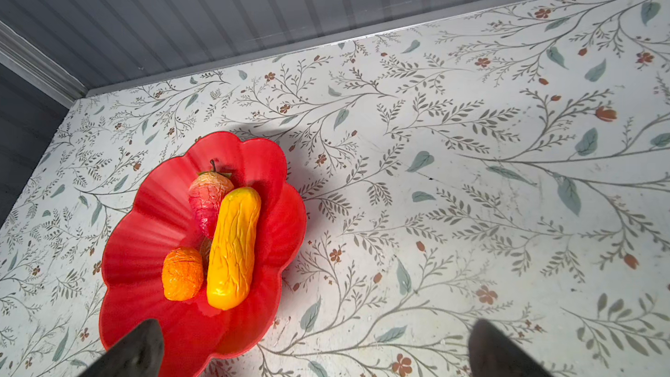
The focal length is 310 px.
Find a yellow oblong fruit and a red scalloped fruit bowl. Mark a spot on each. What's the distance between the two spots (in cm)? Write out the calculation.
Yellow oblong fruit: at (232, 252), depth ≈ 31.3 cm
Red scalloped fruit bowl: at (205, 333), depth ≈ 31.3 cm
Difference in the image plane ≈ 8.1 cm
Depth difference = 31.3 − 31.3 = 0.0 cm
Straight-line distance = √(difference in the image plane² + depth difference²) = √(8.1² + 0.0²) = 8.1 cm
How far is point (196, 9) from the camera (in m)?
0.515
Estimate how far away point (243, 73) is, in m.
0.518
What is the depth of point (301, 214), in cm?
29.8
